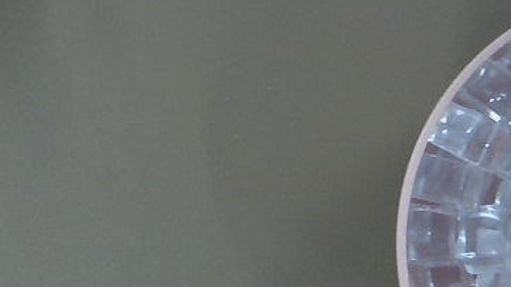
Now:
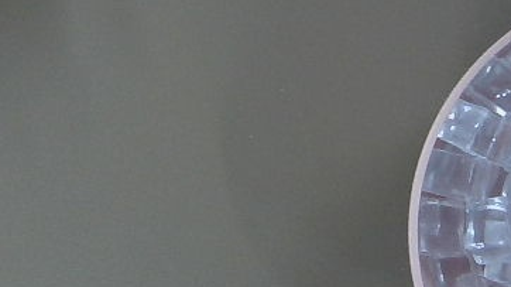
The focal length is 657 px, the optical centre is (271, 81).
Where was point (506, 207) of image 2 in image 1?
[499, 215]
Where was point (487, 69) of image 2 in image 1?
[481, 72]
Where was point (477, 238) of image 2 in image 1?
[469, 247]
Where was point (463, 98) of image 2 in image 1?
[456, 101]
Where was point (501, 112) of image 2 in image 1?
[495, 116]
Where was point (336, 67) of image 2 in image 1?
[326, 66]
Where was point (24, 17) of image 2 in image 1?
[2, 8]
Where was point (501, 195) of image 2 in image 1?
[494, 203]
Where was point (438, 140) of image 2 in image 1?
[429, 145]
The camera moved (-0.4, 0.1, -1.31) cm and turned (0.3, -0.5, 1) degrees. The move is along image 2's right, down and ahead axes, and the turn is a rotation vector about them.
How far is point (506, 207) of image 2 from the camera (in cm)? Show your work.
In image 1: (499, 215)
Lens distortion: small
Corrected for the turn = (499, 215) rotated by (-0.3, 0.5, -1) degrees = (508, 215)
Parallax in y = 215 - 207 = 8 px, too small to triangulate
Depth ≈ 29.3 cm
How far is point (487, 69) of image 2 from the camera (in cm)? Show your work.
In image 1: (481, 72)
Lens distortion: small
Corrected for the turn = (481, 72) rotated by (-0.3, 0.5, -1) degrees = (487, 72)
Parallax in y = 72 - 69 = 3 px, too small to triangulate
Depth ≈ 27.5 cm
